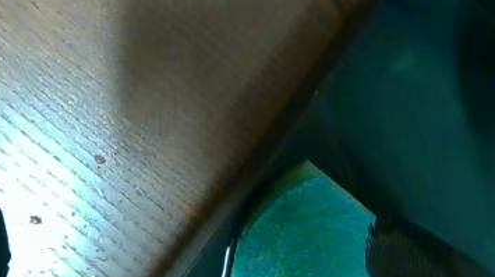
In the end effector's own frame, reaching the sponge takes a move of 4.5 centimeters to the right, 6.9 centimeters down and 6.3 centimeters forward.
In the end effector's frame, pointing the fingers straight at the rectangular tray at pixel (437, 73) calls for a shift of 12.2 centimeters to the right and 2.5 centimeters down.
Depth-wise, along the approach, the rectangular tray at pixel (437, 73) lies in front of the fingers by 12.8 centimeters.
